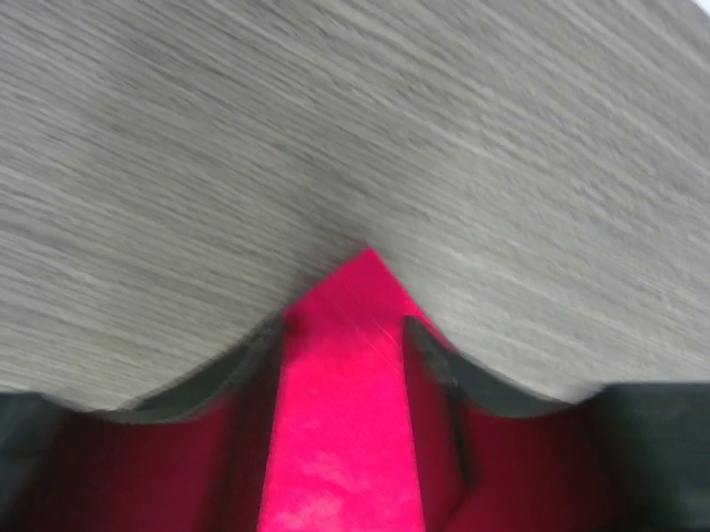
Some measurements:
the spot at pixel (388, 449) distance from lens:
173 mm.
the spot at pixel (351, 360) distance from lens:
160 mm.
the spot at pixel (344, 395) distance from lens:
163 mm.
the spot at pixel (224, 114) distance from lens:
133 mm.
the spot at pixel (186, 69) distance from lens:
128 mm.
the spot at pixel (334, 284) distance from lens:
153 mm.
